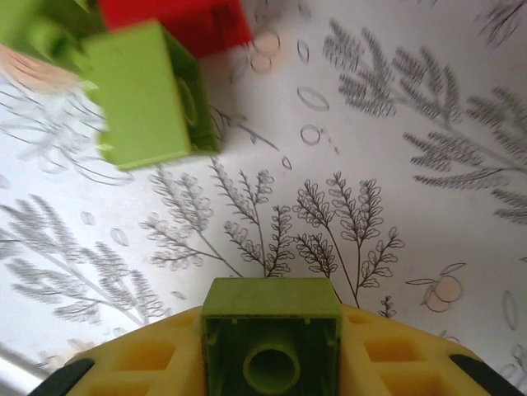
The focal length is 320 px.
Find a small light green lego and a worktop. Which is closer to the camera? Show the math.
Small light green lego: at (272, 326), depth ≈ 7.8 cm
Worktop: at (395, 166), depth ≈ 10.3 cm
Comparison: 7.8 < 10.3
Answer: small light green lego
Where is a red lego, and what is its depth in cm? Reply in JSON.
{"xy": [177, 21], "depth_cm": 7.6}
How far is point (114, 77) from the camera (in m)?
0.075
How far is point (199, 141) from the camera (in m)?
0.095
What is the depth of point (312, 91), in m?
0.102
